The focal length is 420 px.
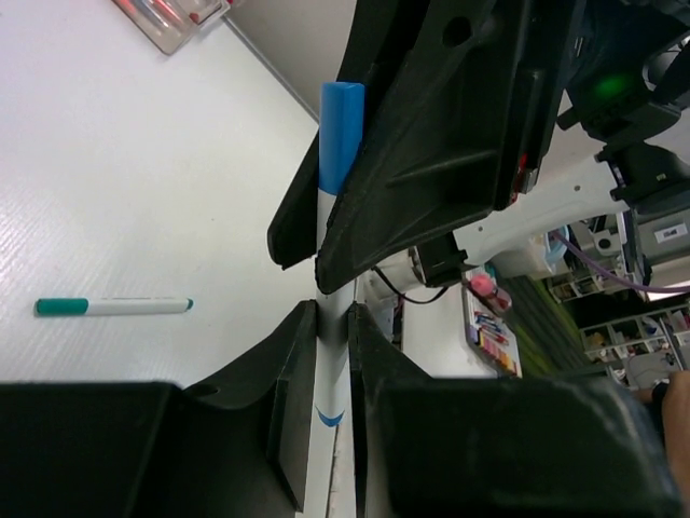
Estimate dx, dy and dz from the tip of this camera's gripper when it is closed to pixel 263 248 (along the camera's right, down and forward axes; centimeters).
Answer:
(-9.6, -3.1, 35.8)

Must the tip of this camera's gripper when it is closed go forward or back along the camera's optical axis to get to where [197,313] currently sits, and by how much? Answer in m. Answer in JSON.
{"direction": "forward", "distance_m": 0.254}

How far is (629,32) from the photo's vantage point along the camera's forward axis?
0.695 ft

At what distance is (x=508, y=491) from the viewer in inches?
1.28

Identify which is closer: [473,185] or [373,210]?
[373,210]

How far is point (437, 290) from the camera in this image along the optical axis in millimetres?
863

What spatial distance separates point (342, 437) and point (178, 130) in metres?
0.40

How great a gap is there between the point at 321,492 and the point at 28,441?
1.561 ft

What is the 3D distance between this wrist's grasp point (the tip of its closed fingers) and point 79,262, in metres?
0.28

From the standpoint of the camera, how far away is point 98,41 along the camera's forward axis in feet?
1.38

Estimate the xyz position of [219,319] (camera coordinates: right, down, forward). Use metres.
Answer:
(-0.129, 0.060, 0.419)

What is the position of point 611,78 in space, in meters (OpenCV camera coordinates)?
(0.141, -0.097, 0.225)

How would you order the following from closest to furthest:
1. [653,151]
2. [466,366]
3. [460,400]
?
1. [460,400]
2. [653,151]
3. [466,366]

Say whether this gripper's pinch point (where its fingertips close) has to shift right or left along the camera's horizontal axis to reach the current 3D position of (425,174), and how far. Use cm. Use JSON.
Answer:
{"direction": "right", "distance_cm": 3.1}

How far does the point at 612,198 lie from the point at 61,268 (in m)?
0.53

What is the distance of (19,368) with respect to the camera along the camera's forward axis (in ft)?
0.92

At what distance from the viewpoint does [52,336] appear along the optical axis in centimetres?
30.0

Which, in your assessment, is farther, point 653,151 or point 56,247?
point 653,151

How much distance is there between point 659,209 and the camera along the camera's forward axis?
17.11 inches

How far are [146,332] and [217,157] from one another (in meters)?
0.23

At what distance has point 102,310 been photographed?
33.0 centimetres

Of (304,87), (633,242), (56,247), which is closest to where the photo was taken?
(56,247)

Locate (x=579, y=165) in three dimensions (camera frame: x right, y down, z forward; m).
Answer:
(0.259, -0.105, 0.471)

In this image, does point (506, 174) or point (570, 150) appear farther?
point (570, 150)

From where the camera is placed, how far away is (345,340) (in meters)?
0.15

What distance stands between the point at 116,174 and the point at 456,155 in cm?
35.3

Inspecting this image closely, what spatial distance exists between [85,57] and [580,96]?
0.43 metres
